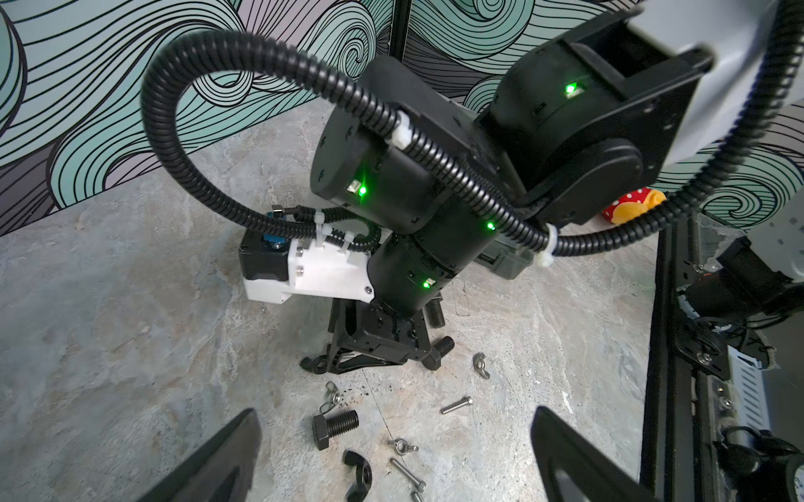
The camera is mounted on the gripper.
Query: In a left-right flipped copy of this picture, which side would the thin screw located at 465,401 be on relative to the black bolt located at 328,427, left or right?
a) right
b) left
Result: b
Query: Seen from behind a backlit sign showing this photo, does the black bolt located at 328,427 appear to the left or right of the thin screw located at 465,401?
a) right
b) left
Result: a
